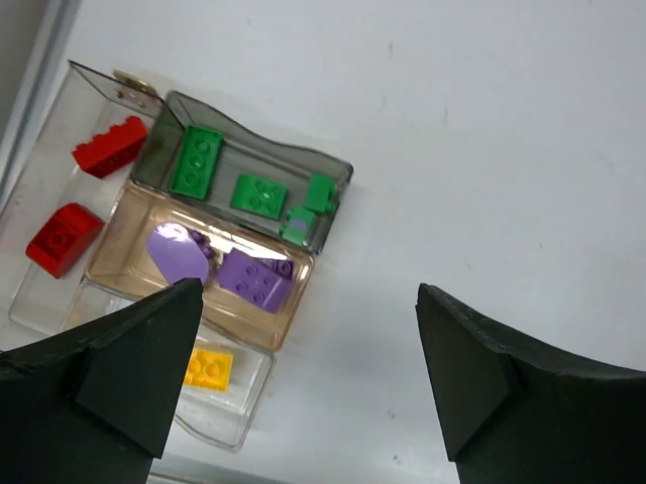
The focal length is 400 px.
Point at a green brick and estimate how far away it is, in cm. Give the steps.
Pixel: (196, 165)
Edges: (177, 157), (214, 167)
Size in pixels = sqrt((214 - 177)^2 + (167 - 157)^2) = 38 px
True size ≈ 3.5 cm
Depth = focal length * true size / size in pixels = 400 * 3.5 / 38 = 36.8 cm
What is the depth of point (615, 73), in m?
0.41
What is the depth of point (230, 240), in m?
0.36
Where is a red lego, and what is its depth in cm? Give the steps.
Pixel: (73, 227)
Edges: (40, 266), (87, 209)
Size in pixels = sqrt((87 - 40)^2 + (266 - 209)^2) = 74 px
True size ≈ 6.1 cm
Depth = focal length * true size / size in pixels = 400 * 6.1 / 74 = 33.0 cm
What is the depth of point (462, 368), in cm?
9.9
